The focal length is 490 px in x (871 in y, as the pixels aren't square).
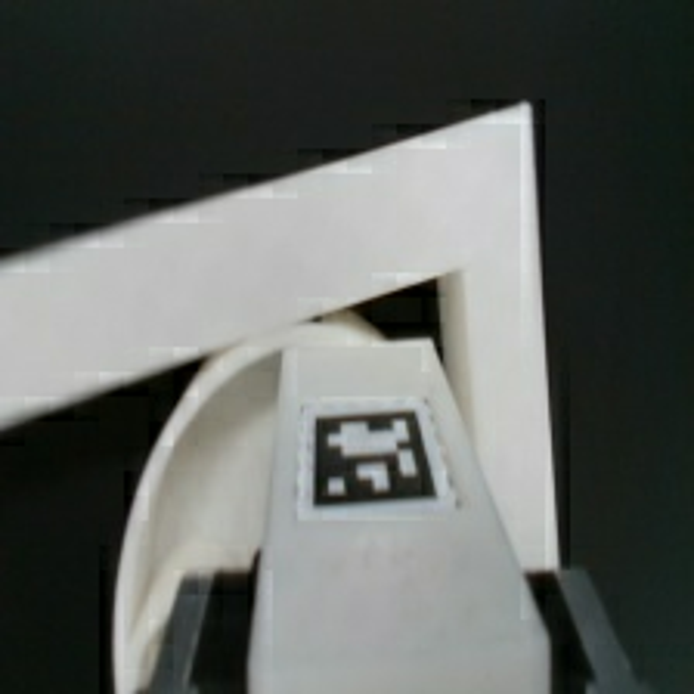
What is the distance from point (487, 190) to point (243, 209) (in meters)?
0.060

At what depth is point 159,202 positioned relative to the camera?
0.145 metres

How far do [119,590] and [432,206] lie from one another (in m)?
0.097

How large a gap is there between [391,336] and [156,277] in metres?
0.070

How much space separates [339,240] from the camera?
0.120m

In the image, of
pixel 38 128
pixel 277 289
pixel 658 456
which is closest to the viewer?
pixel 277 289

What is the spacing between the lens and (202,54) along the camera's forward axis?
141 millimetres

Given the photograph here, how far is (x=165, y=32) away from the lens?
14.0 cm

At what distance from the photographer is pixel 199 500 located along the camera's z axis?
0.144 m

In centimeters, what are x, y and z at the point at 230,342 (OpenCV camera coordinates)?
(-3.0, 0.0, 12.1)

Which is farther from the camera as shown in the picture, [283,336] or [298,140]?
[298,140]

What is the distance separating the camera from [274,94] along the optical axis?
144 mm

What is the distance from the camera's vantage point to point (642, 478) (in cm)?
16.7

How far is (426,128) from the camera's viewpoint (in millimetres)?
148

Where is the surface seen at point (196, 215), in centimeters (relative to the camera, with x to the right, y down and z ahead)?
(-3.7, -1.7, 11.6)

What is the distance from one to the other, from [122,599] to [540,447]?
111 millimetres

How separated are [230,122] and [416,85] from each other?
0.055 meters

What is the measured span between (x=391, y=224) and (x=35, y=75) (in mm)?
104

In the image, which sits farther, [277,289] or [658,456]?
[658,456]

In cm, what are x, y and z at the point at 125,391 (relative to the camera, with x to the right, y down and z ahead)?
(-6.9, 0.9, 14.9)

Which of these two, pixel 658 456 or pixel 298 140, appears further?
pixel 658 456

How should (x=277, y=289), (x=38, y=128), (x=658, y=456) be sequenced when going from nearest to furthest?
(x=277, y=289), (x=38, y=128), (x=658, y=456)

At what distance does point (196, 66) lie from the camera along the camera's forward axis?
141 mm
